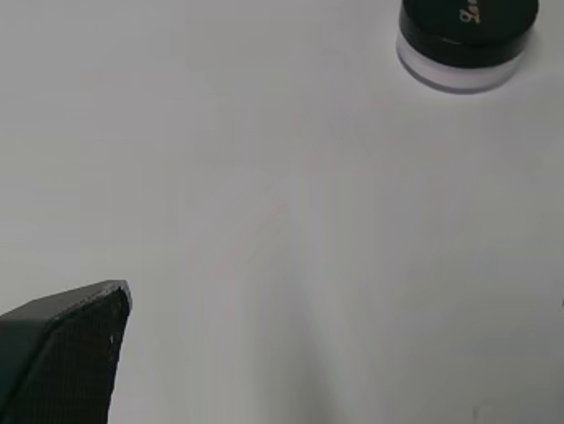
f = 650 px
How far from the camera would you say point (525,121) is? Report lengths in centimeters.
Point (525,121) sits about 24.4 centimeters away.

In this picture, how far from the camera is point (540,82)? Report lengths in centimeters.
Depth: 25.5 centimeters.

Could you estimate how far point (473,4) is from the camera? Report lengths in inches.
9.8 inches, roughly.

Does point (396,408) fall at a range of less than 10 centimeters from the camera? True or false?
False

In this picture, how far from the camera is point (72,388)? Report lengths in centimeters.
About 7.5 centimeters from the camera.

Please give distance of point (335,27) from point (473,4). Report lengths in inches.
Roughly 2.3 inches in a straight line.

